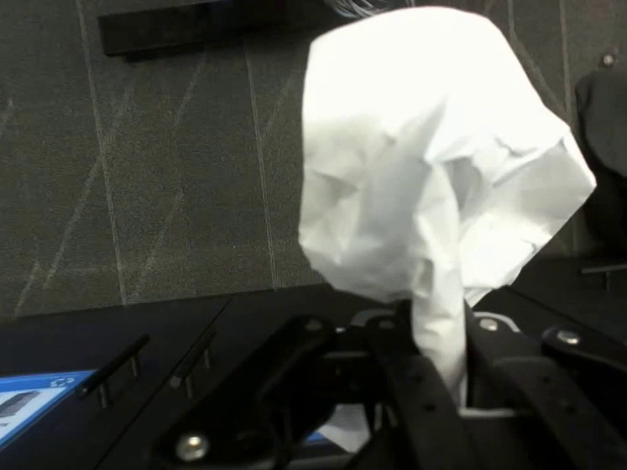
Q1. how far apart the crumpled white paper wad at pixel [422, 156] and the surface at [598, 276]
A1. About 76.9 centimetres.

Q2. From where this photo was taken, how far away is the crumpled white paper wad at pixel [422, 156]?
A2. About 11.1 centimetres.

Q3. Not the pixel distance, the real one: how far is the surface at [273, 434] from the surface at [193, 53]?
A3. About 97.1 centimetres.

